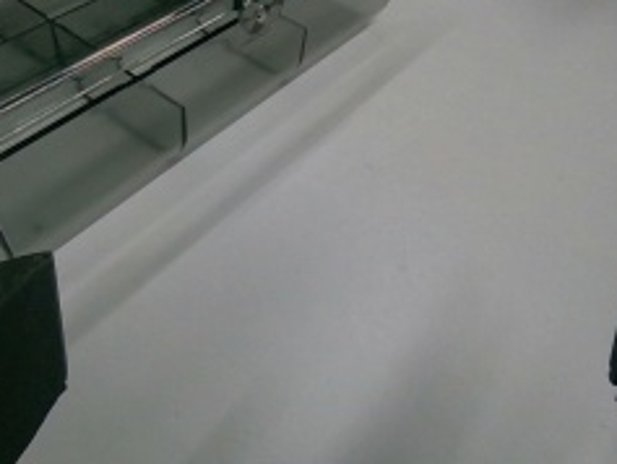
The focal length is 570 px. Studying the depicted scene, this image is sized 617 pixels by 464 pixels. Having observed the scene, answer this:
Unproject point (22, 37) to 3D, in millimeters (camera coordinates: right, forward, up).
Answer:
(-104, 200, 70)

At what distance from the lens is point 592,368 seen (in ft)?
0.528

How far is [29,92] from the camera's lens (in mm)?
129

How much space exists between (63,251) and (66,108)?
0.155ft

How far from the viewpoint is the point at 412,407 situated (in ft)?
0.483

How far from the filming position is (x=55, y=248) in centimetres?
16.4

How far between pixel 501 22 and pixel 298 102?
11.8cm

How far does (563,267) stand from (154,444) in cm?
13.3

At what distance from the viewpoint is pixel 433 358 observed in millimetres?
157

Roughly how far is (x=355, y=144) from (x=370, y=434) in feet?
0.340

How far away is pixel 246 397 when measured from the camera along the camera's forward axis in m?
0.144

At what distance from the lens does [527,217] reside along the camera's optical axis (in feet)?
0.633

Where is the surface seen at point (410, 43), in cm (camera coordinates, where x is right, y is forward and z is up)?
(4.4, 24.8, 8.2)

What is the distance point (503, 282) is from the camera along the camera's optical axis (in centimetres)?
17.5

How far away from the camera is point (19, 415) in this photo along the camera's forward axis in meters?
0.072

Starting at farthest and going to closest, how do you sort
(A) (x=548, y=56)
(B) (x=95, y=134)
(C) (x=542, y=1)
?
(C) (x=542, y=1) → (A) (x=548, y=56) → (B) (x=95, y=134)

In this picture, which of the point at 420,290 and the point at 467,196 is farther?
the point at 467,196

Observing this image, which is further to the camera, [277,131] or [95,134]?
[277,131]

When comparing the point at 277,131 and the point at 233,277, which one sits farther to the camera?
the point at 277,131

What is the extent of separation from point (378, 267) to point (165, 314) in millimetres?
65

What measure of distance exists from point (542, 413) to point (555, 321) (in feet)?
0.098

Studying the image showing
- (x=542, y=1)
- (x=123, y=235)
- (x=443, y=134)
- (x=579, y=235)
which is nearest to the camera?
(x=123, y=235)

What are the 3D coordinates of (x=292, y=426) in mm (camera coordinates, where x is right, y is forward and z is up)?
(-4, 141, -48)
